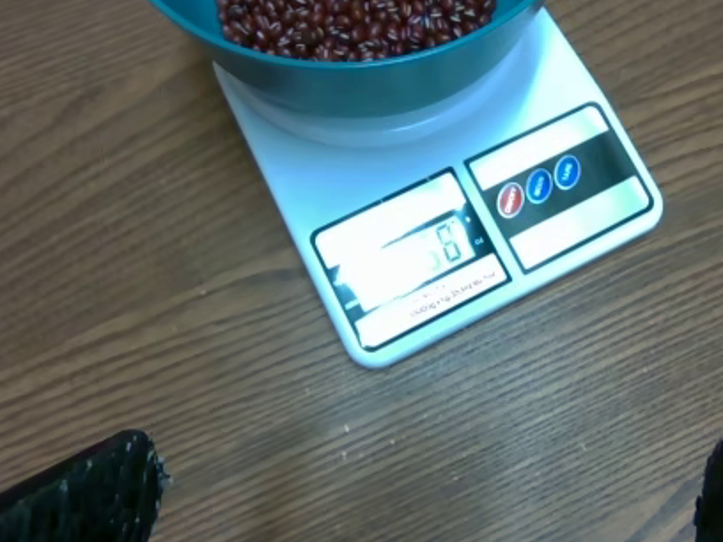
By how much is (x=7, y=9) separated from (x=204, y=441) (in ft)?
0.823

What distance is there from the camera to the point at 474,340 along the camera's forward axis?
246 mm

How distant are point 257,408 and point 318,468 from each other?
0.036 metres

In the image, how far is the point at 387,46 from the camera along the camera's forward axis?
0.755 feet

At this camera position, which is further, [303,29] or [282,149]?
[282,149]

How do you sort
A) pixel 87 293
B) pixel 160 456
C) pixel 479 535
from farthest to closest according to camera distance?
pixel 87 293, pixel 160 456, pixel 479 535

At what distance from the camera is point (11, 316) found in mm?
276

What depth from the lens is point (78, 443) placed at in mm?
256

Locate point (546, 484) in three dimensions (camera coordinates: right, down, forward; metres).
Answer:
(0.075, 0.087, 0.227)

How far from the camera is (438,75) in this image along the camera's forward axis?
188 millimetres

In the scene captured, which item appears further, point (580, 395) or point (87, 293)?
point (87, 293)

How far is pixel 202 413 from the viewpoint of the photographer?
0.253 m

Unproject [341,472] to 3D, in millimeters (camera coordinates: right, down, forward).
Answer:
(-7, 82, 239)

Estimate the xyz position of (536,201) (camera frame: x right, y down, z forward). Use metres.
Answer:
(0.075, -0.030, 0.240)

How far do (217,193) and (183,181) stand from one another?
0.70 inches

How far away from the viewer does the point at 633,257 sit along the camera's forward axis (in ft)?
0.810

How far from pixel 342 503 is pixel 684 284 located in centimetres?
17.5

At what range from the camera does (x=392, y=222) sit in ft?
0.799

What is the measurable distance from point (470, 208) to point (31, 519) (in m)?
0.196

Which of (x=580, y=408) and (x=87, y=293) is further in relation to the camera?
(x=87, y=293)

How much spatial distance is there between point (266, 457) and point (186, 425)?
3.7 cm

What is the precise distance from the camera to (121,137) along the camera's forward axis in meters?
0.295

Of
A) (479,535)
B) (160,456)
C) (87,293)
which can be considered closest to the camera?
(479,535)
